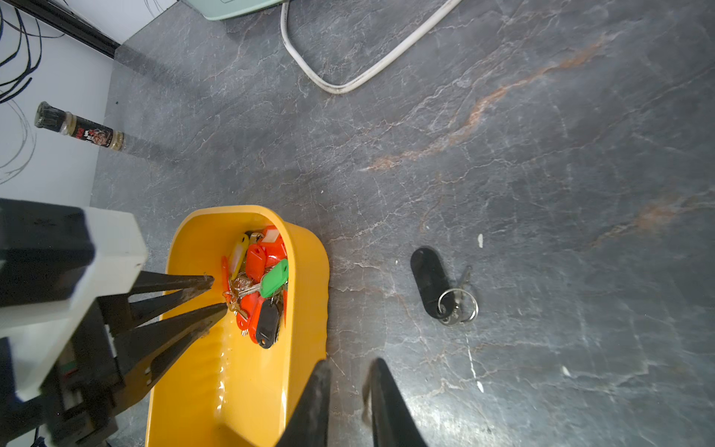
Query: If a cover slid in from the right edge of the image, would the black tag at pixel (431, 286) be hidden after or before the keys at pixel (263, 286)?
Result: before
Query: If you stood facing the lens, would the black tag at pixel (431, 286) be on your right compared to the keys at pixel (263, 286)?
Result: no
